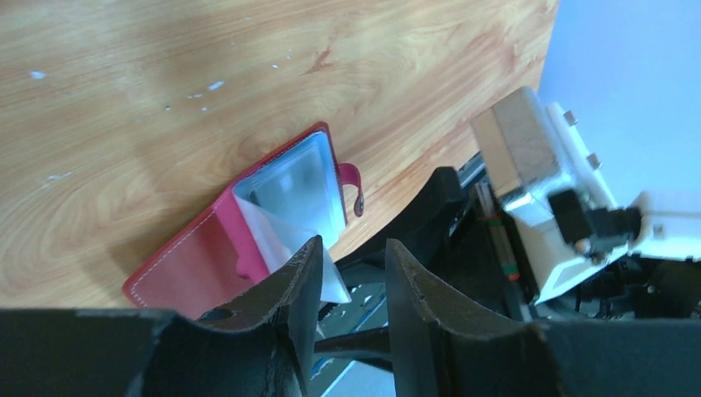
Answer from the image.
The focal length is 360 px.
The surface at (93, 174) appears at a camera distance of 15 cm.
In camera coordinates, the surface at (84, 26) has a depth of 13 cm.
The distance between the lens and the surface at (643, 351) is 3 cm.
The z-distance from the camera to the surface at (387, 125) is 31 cm.
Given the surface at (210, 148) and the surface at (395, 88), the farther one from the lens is the surface at (395, 88).
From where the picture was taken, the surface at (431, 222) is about 18 cm away.
